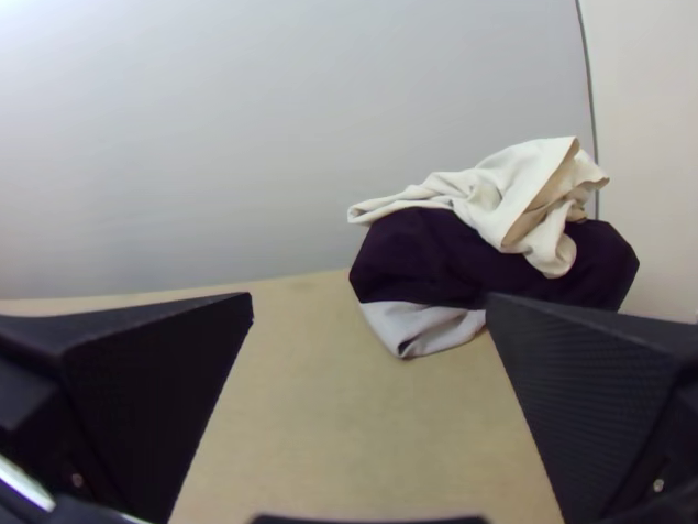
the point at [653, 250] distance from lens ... 22.5 inches
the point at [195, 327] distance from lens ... 3.1 inches
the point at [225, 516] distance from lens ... 7.5 inches
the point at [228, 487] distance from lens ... 8.4 inches
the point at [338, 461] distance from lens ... 9.2 inches
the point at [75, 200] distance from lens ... 25.3 inches
